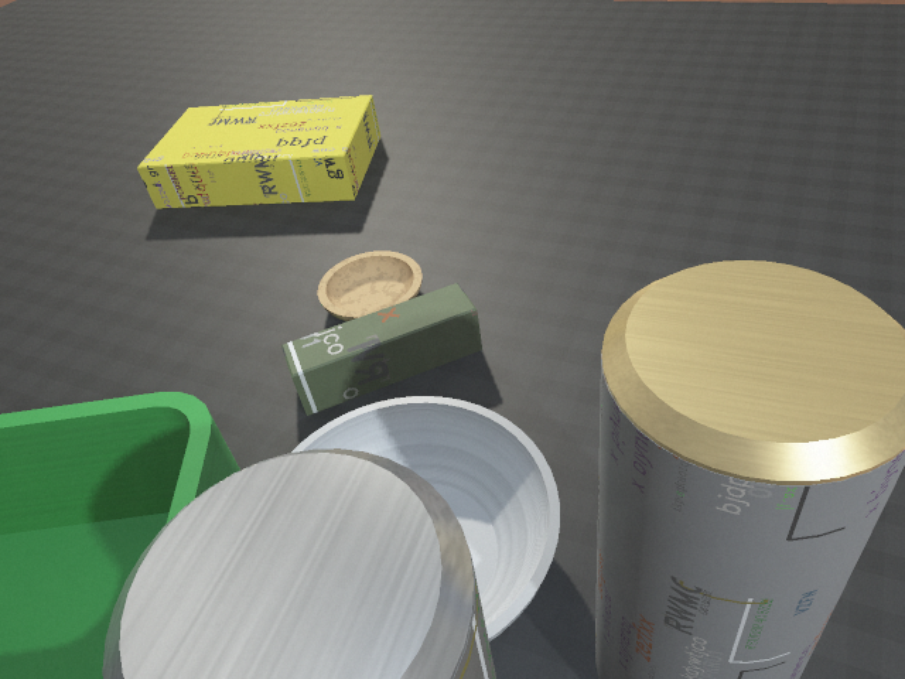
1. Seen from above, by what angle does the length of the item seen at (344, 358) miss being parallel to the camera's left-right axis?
22°
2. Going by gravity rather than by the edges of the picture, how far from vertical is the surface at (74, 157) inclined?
90°
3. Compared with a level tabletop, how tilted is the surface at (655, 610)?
90°
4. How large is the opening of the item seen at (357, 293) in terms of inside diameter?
1.7 in
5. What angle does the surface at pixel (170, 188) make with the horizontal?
90°
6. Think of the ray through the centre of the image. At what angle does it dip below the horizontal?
42°
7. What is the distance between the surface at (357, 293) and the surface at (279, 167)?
4.5 in
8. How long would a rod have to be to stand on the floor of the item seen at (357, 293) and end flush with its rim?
0.3 in
